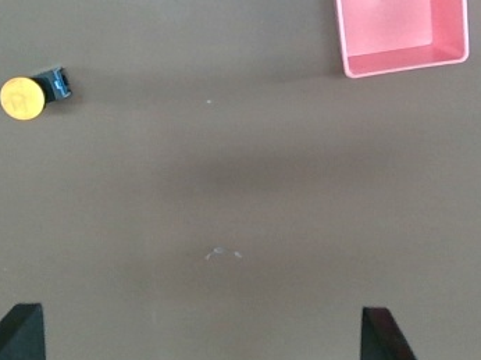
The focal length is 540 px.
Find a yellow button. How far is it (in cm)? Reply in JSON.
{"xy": [22, 100], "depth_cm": 47.9}
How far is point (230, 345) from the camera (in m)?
0.627
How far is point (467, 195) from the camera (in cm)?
57.6
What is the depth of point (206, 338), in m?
0.625
